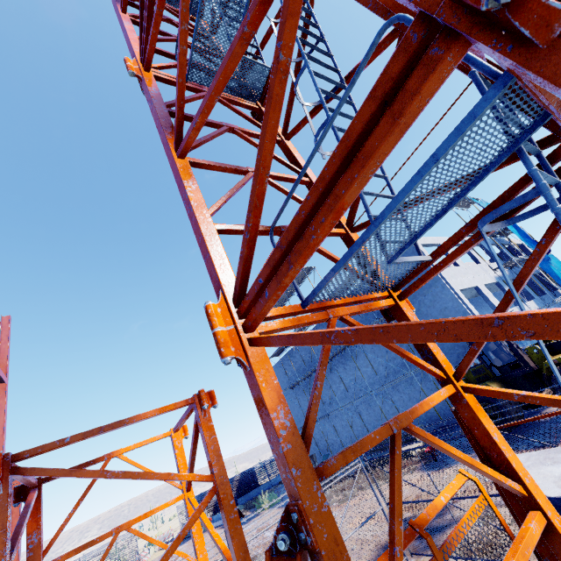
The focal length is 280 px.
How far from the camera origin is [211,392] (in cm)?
468

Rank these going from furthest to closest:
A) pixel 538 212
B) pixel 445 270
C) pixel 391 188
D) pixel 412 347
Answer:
pixel 412 347
pixel 445 270
pixel 391 188
pixel 538 212

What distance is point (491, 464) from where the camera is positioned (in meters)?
3.21

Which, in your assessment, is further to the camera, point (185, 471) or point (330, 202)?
point (185, 471)

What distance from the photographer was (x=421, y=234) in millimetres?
2600

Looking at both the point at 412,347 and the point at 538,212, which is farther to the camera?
the point at 412,347

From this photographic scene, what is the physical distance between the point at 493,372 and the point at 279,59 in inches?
650

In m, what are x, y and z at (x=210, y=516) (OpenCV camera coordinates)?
(-6.67, 22.61, 26.84)

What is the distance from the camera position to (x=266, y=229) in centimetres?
351

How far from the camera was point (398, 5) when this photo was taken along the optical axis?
8.21 ft

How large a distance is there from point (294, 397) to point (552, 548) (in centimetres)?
3222

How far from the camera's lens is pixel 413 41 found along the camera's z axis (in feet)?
3.51

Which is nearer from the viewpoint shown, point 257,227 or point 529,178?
point 257,227

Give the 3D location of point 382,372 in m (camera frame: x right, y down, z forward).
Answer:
(8.23, 7.38, 22.61)

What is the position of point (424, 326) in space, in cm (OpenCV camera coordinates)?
(58, 18, 112)

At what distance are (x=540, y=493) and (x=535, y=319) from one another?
10.8 ft

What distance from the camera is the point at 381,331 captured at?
128cm

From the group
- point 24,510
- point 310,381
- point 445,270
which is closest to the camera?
point 24,510

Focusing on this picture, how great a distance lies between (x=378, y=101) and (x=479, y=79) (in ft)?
5.51

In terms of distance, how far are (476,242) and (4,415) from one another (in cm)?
1996

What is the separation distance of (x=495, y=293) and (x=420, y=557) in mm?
31638

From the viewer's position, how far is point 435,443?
264 cm

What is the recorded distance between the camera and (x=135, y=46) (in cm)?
507
